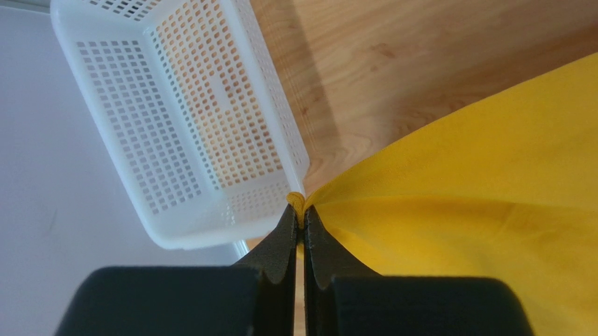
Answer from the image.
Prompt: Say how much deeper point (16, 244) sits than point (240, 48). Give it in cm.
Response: 4.7

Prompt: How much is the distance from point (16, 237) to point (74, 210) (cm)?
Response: 5.8

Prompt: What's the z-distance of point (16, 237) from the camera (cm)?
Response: 32.0

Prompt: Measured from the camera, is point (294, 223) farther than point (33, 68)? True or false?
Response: false

